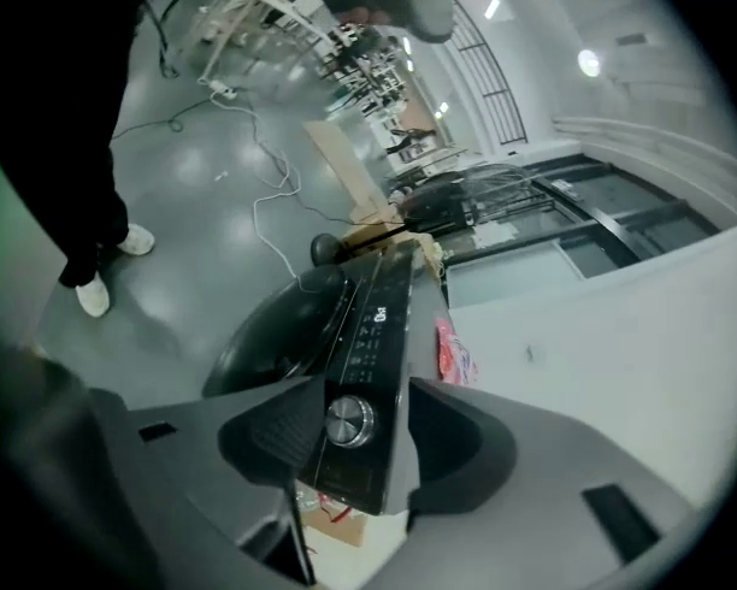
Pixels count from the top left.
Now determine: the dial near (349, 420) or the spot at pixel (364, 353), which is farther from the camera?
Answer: The spot at pixel (364, 353) is farther.
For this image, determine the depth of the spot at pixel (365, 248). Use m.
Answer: The camera is 1.448 m from the spot at pixel (365, 248).
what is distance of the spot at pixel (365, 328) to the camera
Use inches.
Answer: The depth is 12.5 in.
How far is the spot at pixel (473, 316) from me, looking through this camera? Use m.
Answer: Close to 1.048 m.
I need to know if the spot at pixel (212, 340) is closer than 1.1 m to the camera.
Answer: yes
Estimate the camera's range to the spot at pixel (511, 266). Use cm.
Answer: 151.0 cm or so.
